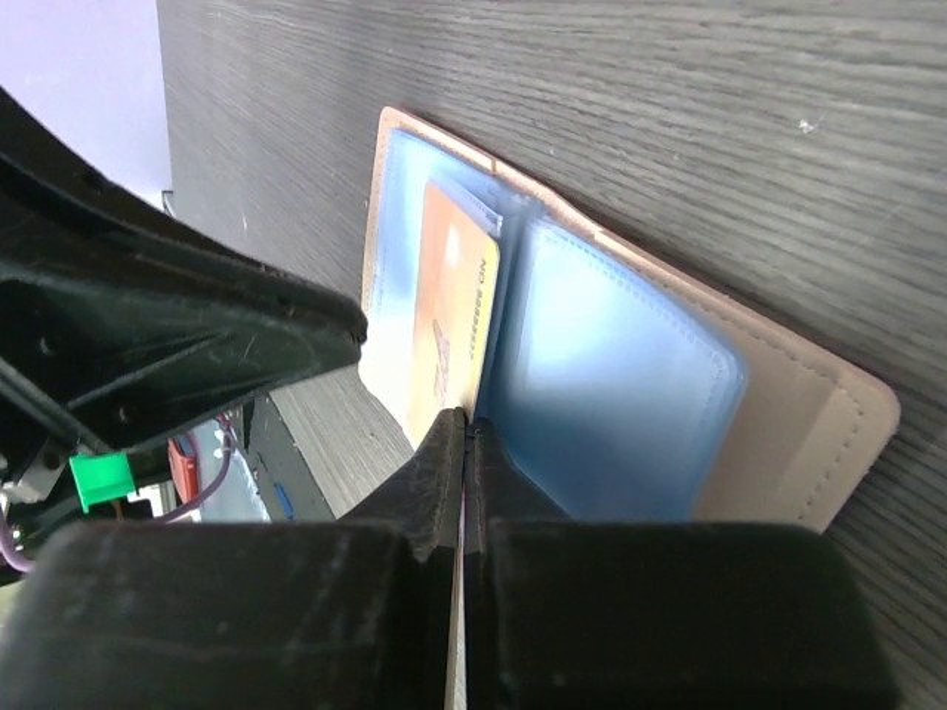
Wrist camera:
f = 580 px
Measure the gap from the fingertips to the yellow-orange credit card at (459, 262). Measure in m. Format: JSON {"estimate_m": 0.041}
